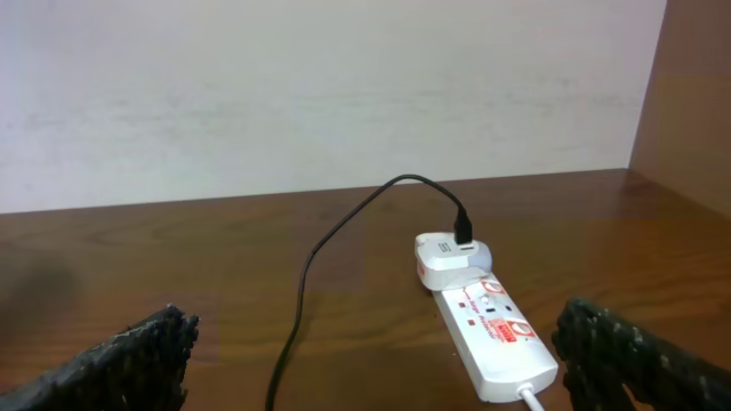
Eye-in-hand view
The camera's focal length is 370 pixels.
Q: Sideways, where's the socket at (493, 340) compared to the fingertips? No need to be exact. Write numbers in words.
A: Right by ten centimetres.
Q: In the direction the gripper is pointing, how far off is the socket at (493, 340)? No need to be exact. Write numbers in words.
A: Fifteen centimetres.
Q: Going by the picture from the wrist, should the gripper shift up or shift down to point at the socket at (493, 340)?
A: Down.
